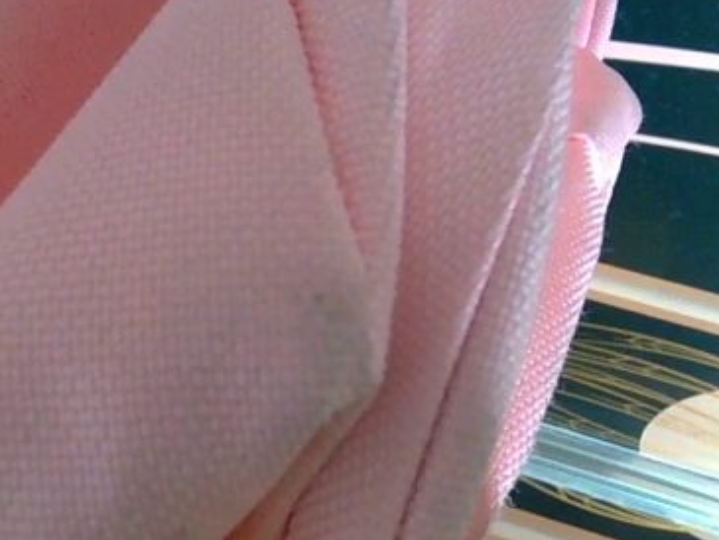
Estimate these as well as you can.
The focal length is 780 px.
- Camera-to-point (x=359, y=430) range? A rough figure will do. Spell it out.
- six centimetres
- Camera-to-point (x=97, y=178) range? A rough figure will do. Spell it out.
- six centimetres
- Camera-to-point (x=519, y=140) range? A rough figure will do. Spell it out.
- six centimetres
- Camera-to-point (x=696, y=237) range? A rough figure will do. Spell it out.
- fifty centimetres
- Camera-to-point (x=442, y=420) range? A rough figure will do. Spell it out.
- six centimetres
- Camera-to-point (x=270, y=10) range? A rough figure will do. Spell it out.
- seven centimetres
